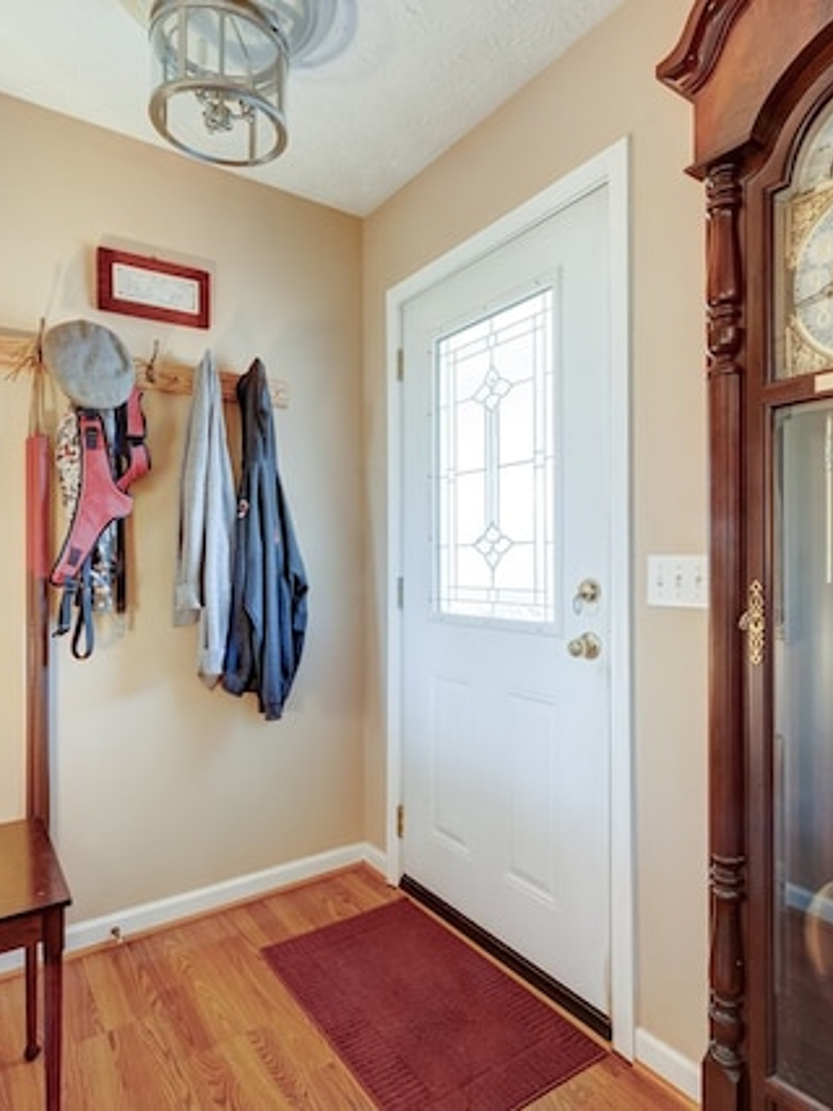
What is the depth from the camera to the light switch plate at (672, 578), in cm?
153.4
